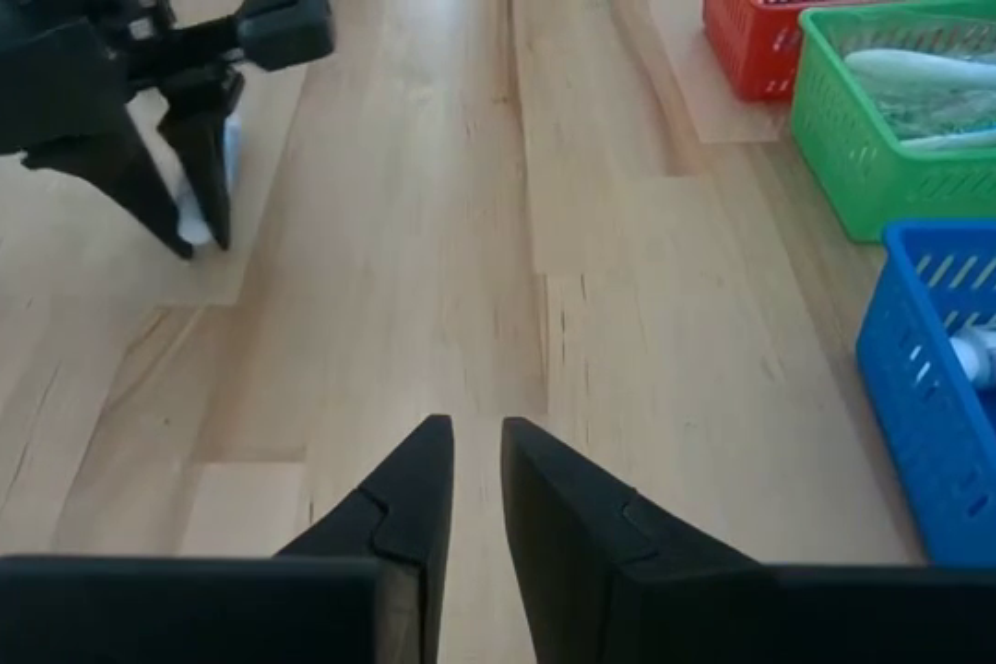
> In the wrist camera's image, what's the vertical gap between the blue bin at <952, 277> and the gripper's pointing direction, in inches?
0.1 inches up
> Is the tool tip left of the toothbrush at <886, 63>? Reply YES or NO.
YES
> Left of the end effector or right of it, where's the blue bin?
Right
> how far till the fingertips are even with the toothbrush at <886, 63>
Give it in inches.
7.7 inches
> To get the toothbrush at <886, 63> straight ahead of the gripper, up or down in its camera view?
Up
